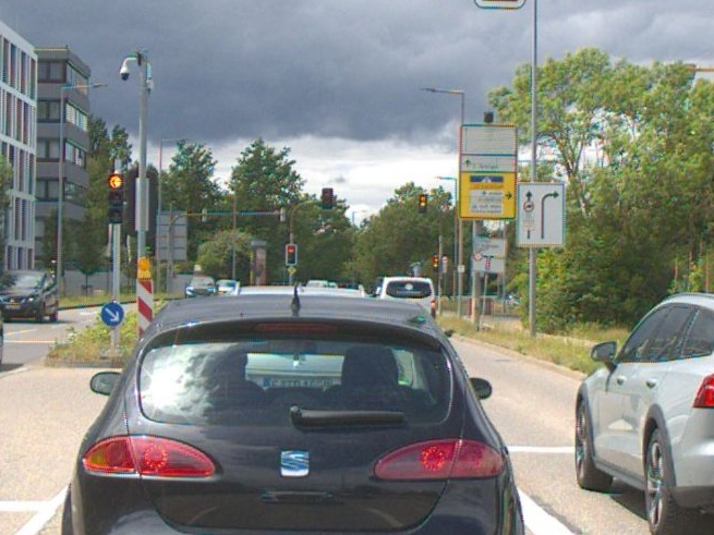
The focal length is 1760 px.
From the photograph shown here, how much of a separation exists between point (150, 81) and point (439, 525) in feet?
109

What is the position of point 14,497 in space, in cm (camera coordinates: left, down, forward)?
(241, 155, 1235)

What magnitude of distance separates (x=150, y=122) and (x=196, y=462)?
33.2 metres

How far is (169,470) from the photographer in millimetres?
6175

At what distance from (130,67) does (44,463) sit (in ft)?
82.0

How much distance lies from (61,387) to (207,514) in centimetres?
1958

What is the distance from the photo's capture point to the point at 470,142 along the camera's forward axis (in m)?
67.7

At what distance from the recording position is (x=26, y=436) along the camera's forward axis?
17.1 m

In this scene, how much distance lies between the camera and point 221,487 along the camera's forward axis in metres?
6.07

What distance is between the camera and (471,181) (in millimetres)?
67707

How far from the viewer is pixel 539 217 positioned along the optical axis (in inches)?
1828

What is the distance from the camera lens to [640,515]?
1190 cm

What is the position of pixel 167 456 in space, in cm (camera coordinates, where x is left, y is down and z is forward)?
(67, 63, 620)

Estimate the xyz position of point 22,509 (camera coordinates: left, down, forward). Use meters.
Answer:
(2.24, 1.54, 11.73)

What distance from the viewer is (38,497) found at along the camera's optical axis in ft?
40.8

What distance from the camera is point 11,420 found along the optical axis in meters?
19.0
